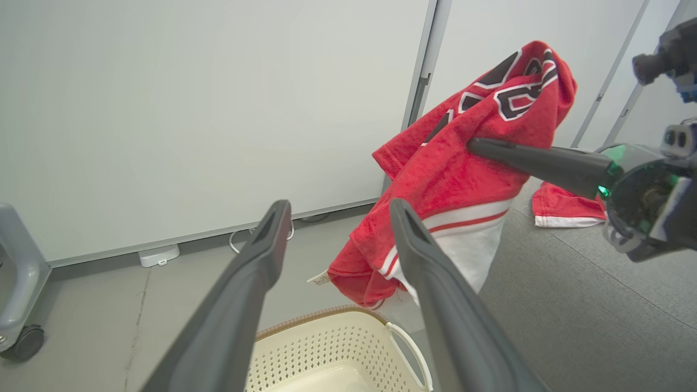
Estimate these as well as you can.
Measured in 3D, the distance from the spot at pixel (643, 181) to the spot at pixel (84, 106) is seventy-four centimetres.
Between the spot at pixel (577, 240) and the spot at pixel (78, 307), the more distant from the lens is the spot at pixel (78, 307).
The range from the camera to the spot at pixel (123, 342) is fifty-one centimetres.
The depth of the spot at pixel (336, 225) is ninety-three centimetres.
The estimated distance from the spot at pixel (123, 342) to the spot at pixel (577, 240) is eighty-six centimetres.
The spot at pixel (84, 106) is more remote from the camera than the spot at pixel (554, 108) by thirty-one centimetres.
In this image, the depth of the spot at pixel (643, 181) is roughly twelve centimetres.
